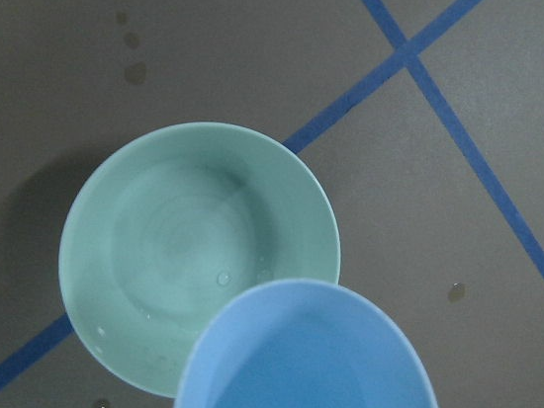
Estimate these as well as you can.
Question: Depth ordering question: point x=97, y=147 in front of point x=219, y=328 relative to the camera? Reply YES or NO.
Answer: NO

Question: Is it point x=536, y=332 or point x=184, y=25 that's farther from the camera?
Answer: point x=536, y=332

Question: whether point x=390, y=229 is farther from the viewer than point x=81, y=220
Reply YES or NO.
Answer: YES

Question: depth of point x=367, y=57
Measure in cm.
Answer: approx. 25.5 cm

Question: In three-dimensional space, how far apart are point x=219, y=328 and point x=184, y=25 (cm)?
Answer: approx. 15.9 cm

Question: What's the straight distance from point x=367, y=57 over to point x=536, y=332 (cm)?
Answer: approx. 20.3 cm

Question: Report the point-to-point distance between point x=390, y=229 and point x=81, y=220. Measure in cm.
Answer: approx. 16.6 cm

